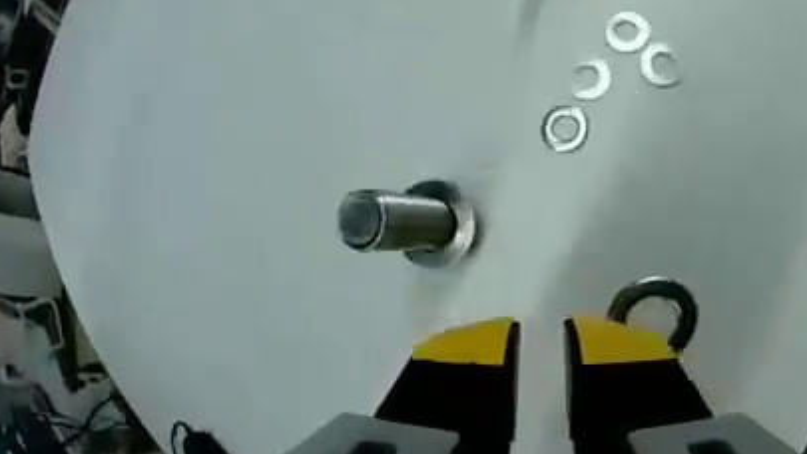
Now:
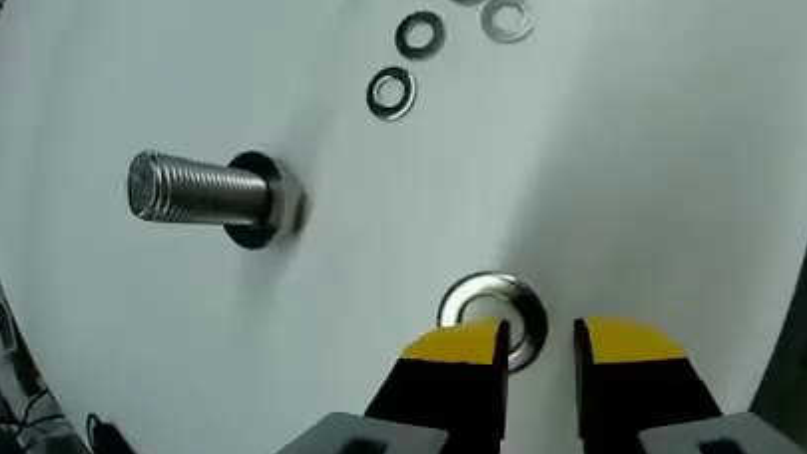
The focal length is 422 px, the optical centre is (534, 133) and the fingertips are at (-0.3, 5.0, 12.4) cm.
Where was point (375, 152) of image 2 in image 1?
[552, 181]
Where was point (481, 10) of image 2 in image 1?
[639, 57]
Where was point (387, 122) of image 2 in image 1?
[562, 154]
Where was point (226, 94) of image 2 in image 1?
[381, 125]
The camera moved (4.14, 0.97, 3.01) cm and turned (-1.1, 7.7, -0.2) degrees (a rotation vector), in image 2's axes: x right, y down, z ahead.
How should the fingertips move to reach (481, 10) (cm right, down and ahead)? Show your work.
Match in image 1: (639, 57)
Lens distortion: small
With the camera's turn undone = (639, 57) rotated by (1.1, -7.7, 0.2) degrees = (581, 51)
Disparity in x = 581 - 481 = 100 px
Pixels from centre = 581 - 534 = 47 px
Depth = (focal length · move right - pixels from centre · move ahead) / disparity = (422 · 4.14 - 47 · 3.01) / 100 = (1747.08 - 141.47) / 100 = 1605.61 / 100 = 16.1 cm
Right of the camera = (x - centre x) · depth / focal length = (481 - 534) · 16.1 / 422 = -2.0 cm
Down from the camera = (y - centre y) · depth / focal length = (10 - 133) · 16.1 / 422 = -4.7 cm
Offset = (right, down, depth) - fingertips = (-2.0, -4.7, 16.1) - (-0.3, 5.0, 12.4) = (-1.7, -9.7, 3.7) cm
If I closed now, would that point be between the fingertips? no
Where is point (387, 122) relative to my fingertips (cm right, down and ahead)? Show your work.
Match in image 1: (562, 154)
Lens distortion: small
With the camera's turn undone = (562, 154) rotated by (1.1, -7.7, 0.2) degrees = (505, 146)
Disparity in x = 505 - 387 = 118 px
Pixels from centre = 505 - 534 = -29 px
Depth = (focal length · move right - pixels from centre · move ahead) / disparity = (422 · 4.14 - (-29) · 3.01) / 118 = (1747.08 - (-87.29)) / 118 = 1834.37 / 118 = 15.5 cm
Right of the camera ≈ -5.7 cm
Down from the camera ≈ -0.4 cm
Offset = (right, down, depth) - fingertips = (-5.7, -0.4, 15.5) - (-0.3, 5.0, 12.4) = (-5.4, -5.4, 3.1) cm
If I closed now, would that point be between the fingertips? no
